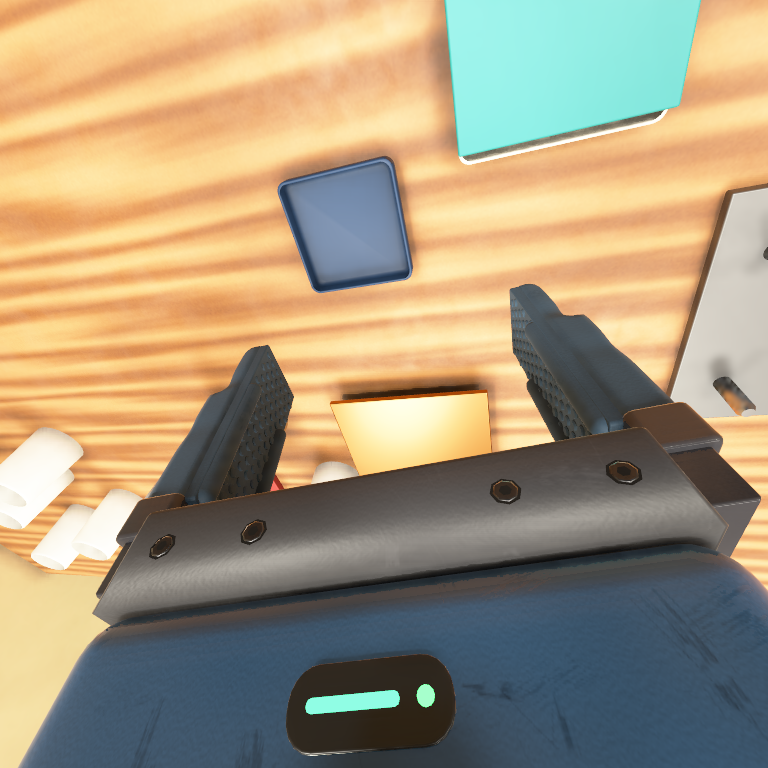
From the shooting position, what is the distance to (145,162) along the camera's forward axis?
0.397 m

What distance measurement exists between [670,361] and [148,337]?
0.701 metres

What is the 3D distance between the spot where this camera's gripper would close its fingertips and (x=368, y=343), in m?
0.352

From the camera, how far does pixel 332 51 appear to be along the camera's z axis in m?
0.318

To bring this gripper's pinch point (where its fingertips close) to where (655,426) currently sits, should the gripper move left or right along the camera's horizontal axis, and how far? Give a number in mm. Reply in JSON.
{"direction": "right", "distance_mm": 49}

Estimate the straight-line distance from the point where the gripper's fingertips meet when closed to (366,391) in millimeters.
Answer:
405

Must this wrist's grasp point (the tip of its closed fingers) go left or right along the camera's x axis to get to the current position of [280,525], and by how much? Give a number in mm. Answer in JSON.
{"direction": "left", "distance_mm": 21}

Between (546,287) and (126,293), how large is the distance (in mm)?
538

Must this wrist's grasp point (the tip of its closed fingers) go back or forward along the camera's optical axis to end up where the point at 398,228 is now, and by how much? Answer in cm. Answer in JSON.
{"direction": "forward", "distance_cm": 24.6}

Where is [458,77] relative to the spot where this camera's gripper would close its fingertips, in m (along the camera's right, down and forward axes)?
(0.053, -0.215, 0.129)

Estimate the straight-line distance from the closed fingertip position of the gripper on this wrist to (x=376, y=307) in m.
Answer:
0.323

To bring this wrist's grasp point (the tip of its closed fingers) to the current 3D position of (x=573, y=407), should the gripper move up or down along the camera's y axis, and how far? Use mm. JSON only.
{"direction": "down", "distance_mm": 21}

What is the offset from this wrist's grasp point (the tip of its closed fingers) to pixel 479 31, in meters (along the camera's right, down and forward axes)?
(0.064, -0.234, 0.112)

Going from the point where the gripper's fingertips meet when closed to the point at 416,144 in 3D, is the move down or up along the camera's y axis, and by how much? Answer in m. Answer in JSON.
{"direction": "up", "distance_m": 0.210}

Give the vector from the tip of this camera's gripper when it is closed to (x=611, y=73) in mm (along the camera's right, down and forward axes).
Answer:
(160, -207, 115)

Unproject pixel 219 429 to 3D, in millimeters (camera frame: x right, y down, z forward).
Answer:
(-49, 13, 111)

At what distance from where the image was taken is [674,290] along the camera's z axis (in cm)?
40.1

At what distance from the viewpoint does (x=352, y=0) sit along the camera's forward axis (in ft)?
0.975

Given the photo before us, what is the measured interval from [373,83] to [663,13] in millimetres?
210

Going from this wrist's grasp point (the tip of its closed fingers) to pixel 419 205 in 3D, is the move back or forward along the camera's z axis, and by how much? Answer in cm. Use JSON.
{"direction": "forward", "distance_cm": 23.2}
